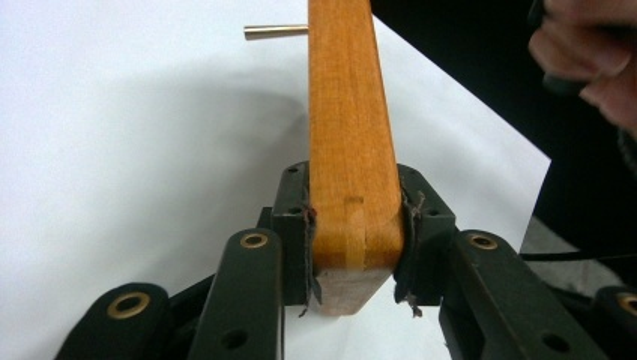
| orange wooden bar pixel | column 349, row 113 |
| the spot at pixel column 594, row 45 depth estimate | 17 cm. |
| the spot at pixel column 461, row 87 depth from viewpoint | 40 cm. |
